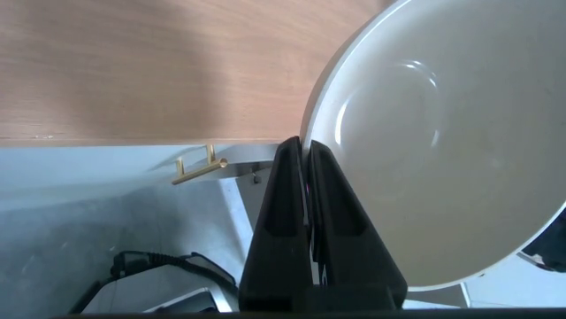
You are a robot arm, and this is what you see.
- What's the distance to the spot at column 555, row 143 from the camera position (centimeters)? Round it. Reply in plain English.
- The depth of the spot at column 555, row 143 is 15 cm.
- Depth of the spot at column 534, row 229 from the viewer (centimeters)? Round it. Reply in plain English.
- In camera coordinates, the spot at column 534, row 229 has a depth of 16 cm.
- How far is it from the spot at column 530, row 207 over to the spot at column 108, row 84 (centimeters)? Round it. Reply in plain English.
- In the real scene, the spot at column 530, row 207 and the spot at column 108, row 84 are separated by 26 cm, point to point.
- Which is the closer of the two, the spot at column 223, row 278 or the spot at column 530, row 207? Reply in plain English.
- Of the spot at column 223, row 278 and the spot at column 530, row 207, nearest the camera position is the spot at column 530, row 207.
